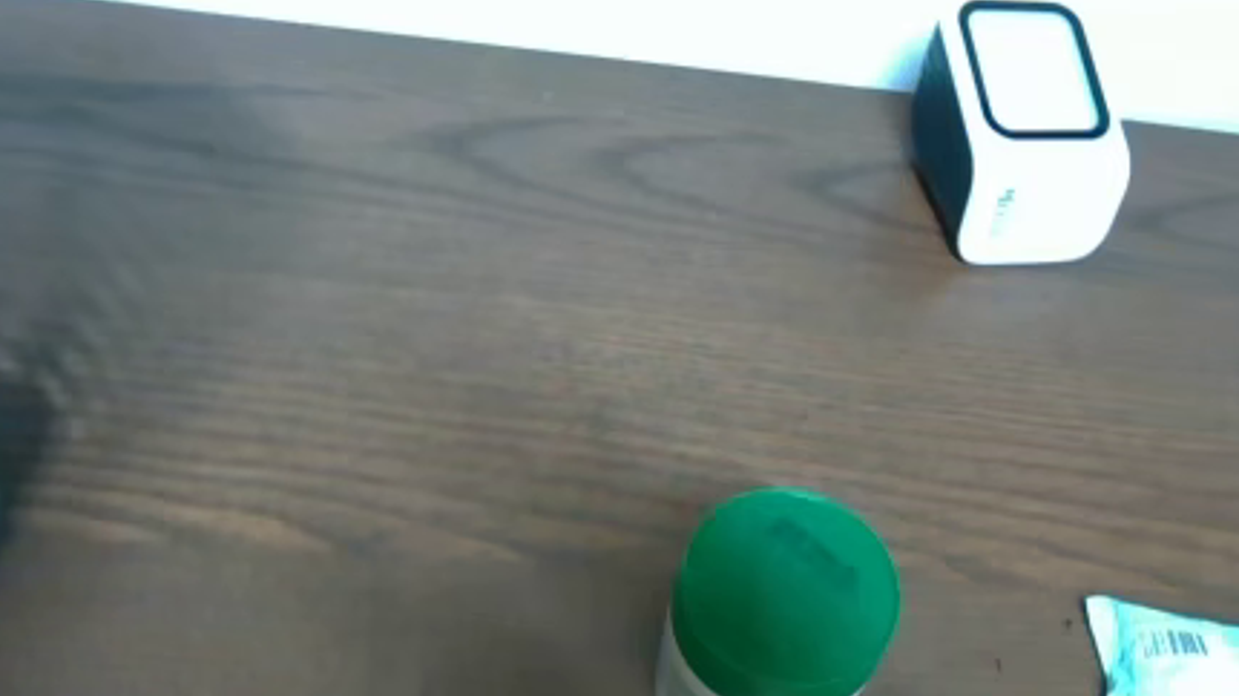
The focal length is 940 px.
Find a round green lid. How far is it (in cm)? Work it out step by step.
Location: (789, 582)
Opposite edges: (688, 554), (883, 652)
Apparent size = √((883 - 688)² + (652 - 554)²) = 218 px
True size ≈ 6.3 cm
Depth = focal length · true size / apparent size = 940 · 6.3 / 218 = 27.2 cm
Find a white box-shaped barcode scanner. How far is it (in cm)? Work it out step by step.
Location: (1019, 136)
Opposite edges: (912, 132), (1119, 132)
Apparent size = 1119 - 912 = 207 px
True size ≈ 10.9 cm
Depth = focal length · true size / apparent size = 940 · 10.9 / 207 = 49.5 cm
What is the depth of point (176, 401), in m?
0.377
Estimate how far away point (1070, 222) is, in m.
0.483
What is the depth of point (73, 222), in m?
0.425
